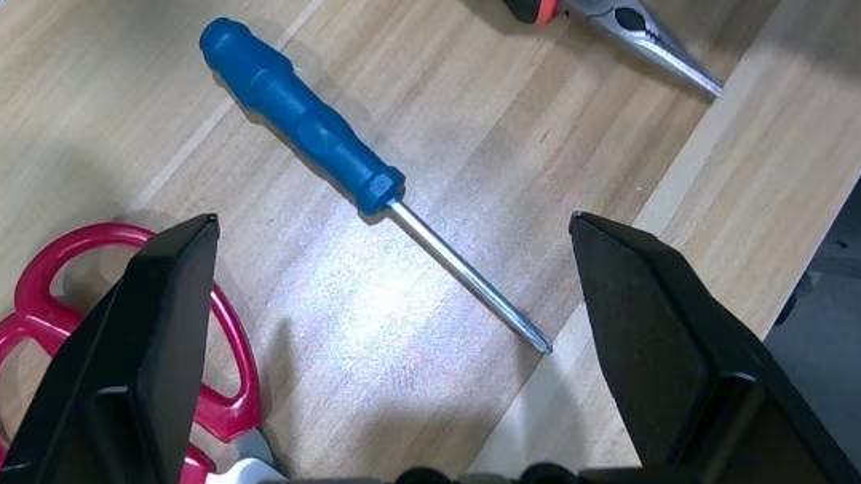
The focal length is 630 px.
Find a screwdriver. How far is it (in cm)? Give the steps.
Position in the image: (256, 72)
Edges: (208, 25), (516, 333)
Size in pixels = sqrt((516 - 208)**2 + (333 - 25)**2) = 436 px
True size ~ 14.5 cm
Distance = focal length * true size / size in pixels = 630 * 14.5 / 436 = 21.0 cm
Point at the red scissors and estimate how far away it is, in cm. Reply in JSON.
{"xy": [39, 320], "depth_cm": 19.6}
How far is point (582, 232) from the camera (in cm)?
12.6
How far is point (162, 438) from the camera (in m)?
0.087
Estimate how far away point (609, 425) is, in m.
0.192
